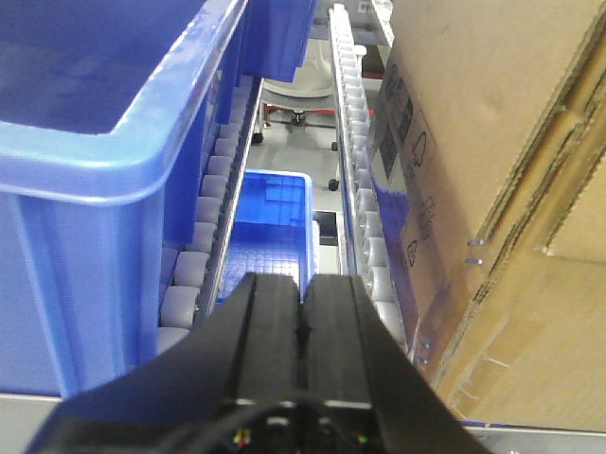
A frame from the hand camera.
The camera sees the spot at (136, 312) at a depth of 22.9 centimetres.
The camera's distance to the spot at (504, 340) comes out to 24.3 centimetres.
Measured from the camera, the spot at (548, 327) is 23.6 centimetres away.
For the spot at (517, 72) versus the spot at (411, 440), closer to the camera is the spot at (411, 440).
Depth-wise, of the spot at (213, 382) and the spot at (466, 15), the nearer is the spot at (213, 382).
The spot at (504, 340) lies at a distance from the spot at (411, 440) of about 20.8 centimetres.
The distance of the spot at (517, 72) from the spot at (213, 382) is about 20.4 centimetres.
